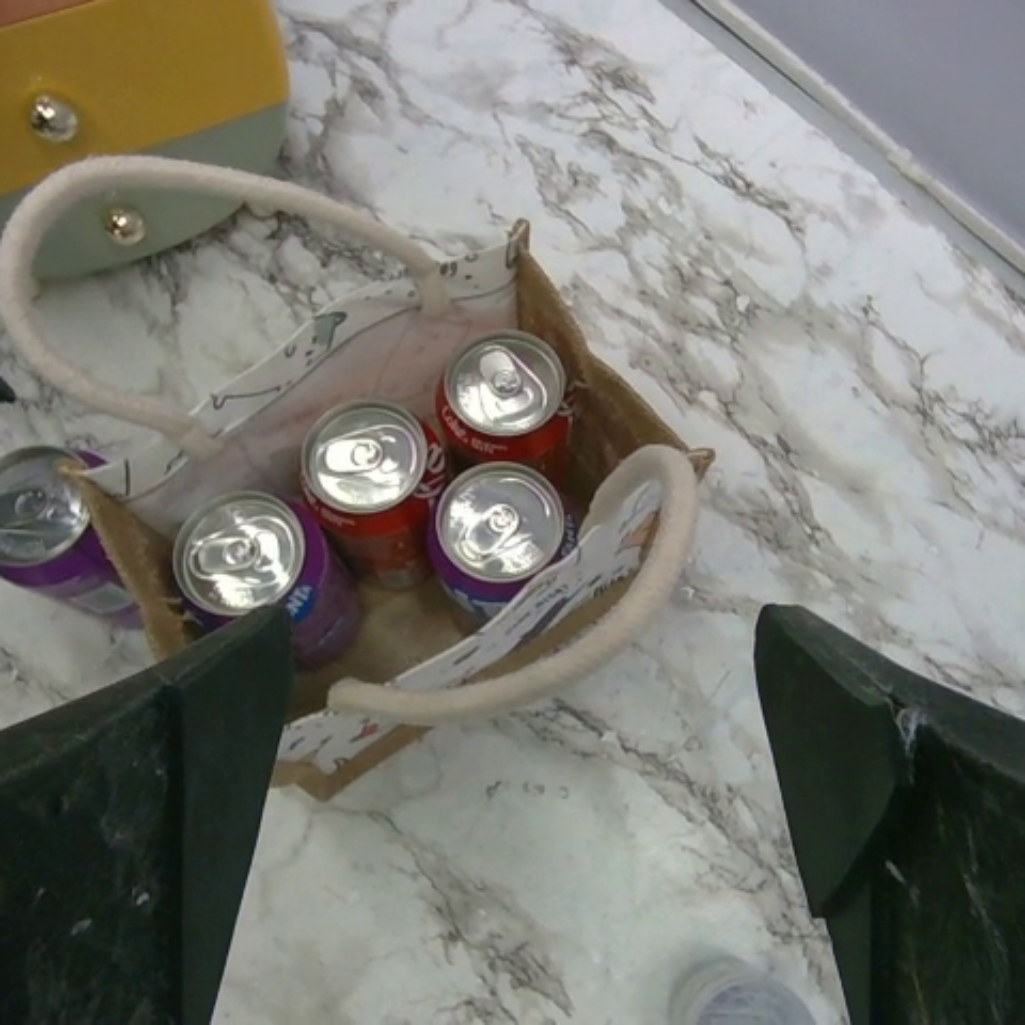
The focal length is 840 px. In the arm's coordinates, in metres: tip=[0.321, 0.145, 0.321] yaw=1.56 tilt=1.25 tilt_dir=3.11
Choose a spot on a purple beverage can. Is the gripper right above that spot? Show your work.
Purple beverage can: at (253, 549)
Where the gripper would land: (520, 693)
Gap right in the picture ≈ -0.111 m
Gap up in the picture ≈ 0.077 m
Picture right, in the arm's axes = (cos(yaw), sin(yaw)) = (cos(1.56), sin(1.56)) = (0.011, 1.000)
Picture up, in the arm's axes = (-sin(yaw), cos(yaw)) = (-1.000, 0.011)
Move = gap right × picture right + gap up × picture up = -0.111 × (0.011, 1.000) + 0.077 × (-1.000, 0.011) = (-0.078, -0.110) m
Goal = tip + move = (0.321, 0.145) + (-0.078, -0.110) = (0.243, 0.035) m
Distance to move = √((-0.078)² + (-0.110)²) = 0.135 m
Lined up (within 0.02 m)? 0.135 ≥ 0.02, so no
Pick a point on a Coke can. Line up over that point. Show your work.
Coke can: at (372, 464)
Where the gripper would land: (520, 693)
Gap right in the picture ≈ -0.063 m
Gap up in the picture ≈ 0.114 m
Picture right, in the arm's axes = (cos(yaw), sin(yaw)) = (cos(1.56), sin(1.56)) = (0.011, 1.000)
Picture up, in the arm's axes = (-sin(yaw), cos(yaw)) = (-1.000, 0.011)
Move = gap right × picture right + gap up × picture up = -0.063 × (0.011, 1.000) + 0.114 × (-1.000, 0.011) = (-0.115, -0.062) m
Goal = tip + move = (0.321, 0.145) + (-0.115, -0.062) = (0.206, 0.083) m
Distance to move = √((-0.115)² + (-0.062)²) = 0.131 m
Lined up to begin with (within 0.02 m)? 0.131 ≥ 0.02, so no
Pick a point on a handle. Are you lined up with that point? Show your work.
Handle: at (97, 176)
Where the gripper would land: (520, 693)
Gap right in the picture ≈ -0.134 m
Gap up in the picture ≈ 0.159 m
Picture right, in the arm's axes = (cos(yaw), sin(yaw)) = (cos(1.56), sin(1.56)) = (0.011, 1.000)
Picture up, in the arm's axes = (-sin(yaw), cos(yaw)) = (-1.000, 0.011)
Move = gap right × picture right + gap up × picture up = -0.134 × (0.011, 1.000) + 0.159 × (-1.000, 0.011) = (-0.160, -0.132) m
Goal = tip + move = (0.321, 0.145) + (-0.160, -0.132) = (0.161, 0.013) m
Distance to move = √((-0.160)² + (-0.132)²) = 0.207 m
Lined up (within 0.02 m)? 0.207 ≥ 0.02, so no
